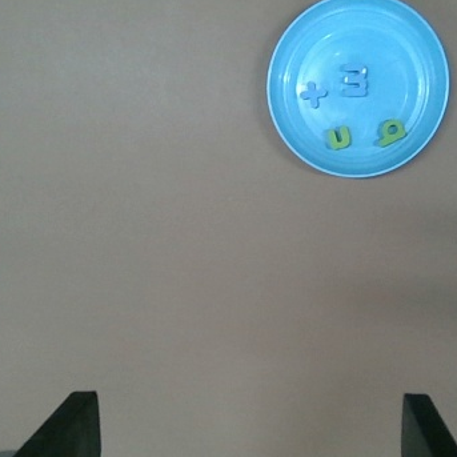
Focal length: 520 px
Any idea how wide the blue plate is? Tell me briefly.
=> For the blue plate, the width is 7.8 inches.
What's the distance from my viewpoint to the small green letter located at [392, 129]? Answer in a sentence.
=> The depth at the small green letter located at [392, 129] is 23.2 inches.
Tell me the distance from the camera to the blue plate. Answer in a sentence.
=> In this image, the depth of the blue plate is roughly 22.9 inches.
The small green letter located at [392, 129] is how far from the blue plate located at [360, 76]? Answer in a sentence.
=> Measured in 3D, the distance from the blue plate located at [360, 76] to the small green letter located at [392, 129] is 2.8 inches.
